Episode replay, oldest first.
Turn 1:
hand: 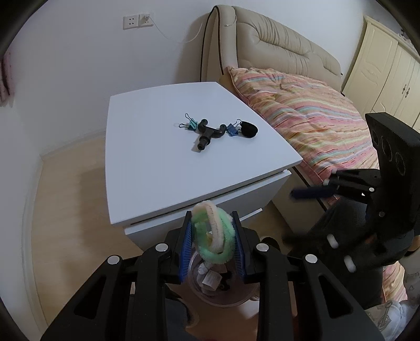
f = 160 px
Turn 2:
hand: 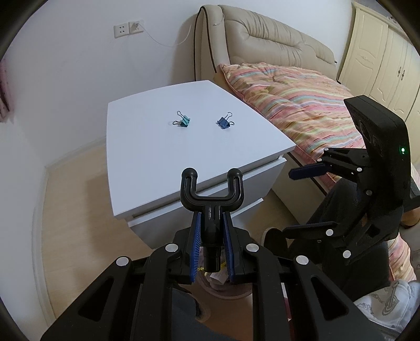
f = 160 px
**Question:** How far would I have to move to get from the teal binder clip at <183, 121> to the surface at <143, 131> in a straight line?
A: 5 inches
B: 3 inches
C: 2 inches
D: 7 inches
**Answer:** B

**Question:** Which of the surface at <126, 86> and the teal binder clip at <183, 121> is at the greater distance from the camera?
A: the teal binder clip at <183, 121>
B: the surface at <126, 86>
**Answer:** B

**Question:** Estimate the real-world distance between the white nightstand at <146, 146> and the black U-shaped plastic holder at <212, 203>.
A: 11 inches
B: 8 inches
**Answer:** B

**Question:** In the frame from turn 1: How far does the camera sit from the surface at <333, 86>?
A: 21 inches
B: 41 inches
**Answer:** B

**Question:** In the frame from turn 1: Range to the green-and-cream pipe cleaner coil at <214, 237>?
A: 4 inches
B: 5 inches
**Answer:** A

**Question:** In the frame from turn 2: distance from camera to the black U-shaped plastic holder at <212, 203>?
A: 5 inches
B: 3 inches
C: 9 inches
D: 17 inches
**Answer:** A

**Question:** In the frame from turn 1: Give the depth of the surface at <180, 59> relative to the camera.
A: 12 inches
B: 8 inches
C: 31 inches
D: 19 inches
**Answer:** C

